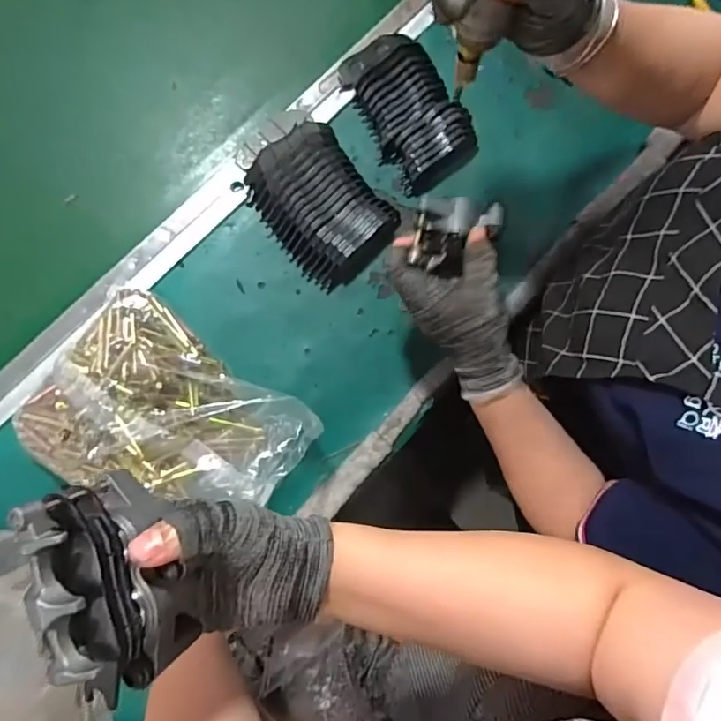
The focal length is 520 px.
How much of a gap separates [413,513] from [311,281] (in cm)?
79.6

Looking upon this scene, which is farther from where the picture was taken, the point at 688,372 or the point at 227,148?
the point at 227,148

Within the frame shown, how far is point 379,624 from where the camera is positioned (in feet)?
1.036

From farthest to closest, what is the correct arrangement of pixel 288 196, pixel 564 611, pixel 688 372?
1. pixel 288 196
2. pixel 688 372
3. pixel 564 611

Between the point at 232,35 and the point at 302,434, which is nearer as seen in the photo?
the point at 302,434

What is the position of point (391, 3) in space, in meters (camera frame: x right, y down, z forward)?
(0.034, -0.397, 0.583)

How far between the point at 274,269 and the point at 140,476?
0.238m

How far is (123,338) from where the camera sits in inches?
18.90

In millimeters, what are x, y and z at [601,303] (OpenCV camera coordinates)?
(200, -48, 431)

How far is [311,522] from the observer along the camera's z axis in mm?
318

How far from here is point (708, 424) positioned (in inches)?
13.78

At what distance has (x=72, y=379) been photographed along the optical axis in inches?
18.17

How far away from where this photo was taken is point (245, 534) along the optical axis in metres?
0.279

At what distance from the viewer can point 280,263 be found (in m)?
0.545

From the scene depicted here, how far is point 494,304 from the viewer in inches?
16.32

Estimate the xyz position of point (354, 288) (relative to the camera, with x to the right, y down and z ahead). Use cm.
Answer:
(-0.6, -7.6, 55.1)

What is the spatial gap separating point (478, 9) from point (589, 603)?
1.224ft

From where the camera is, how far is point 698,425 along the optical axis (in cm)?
35.4

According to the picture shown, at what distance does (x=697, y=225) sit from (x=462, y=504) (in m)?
0.907

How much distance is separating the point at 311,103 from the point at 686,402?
1.477 feet

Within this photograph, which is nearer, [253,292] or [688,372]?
[688,372]

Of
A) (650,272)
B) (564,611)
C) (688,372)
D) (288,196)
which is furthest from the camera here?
(288,196)

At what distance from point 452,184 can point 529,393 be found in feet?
0.801
